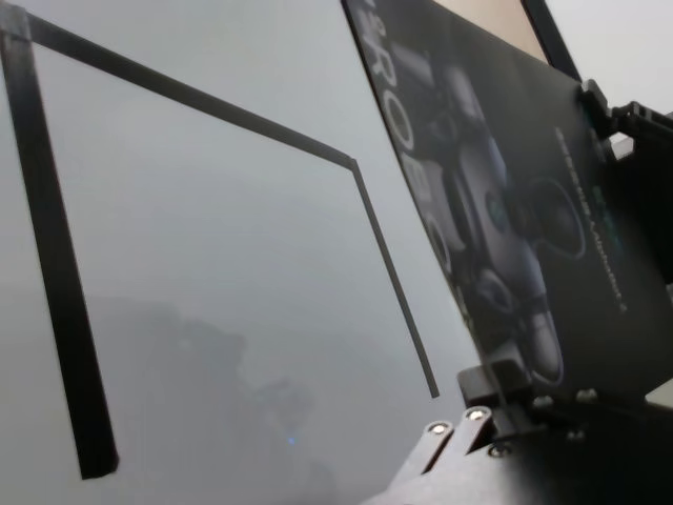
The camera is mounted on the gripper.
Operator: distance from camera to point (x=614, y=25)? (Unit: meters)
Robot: approximately 1.415 meters
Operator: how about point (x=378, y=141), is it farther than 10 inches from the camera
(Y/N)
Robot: Y
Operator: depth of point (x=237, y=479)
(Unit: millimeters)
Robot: approximately 281 millimeters
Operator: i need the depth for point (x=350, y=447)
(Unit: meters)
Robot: approximately 0.368 meters
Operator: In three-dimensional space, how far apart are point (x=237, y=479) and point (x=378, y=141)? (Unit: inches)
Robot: approximately 15.0 inches
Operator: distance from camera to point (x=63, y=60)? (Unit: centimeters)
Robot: approximately 28.5 centimeters
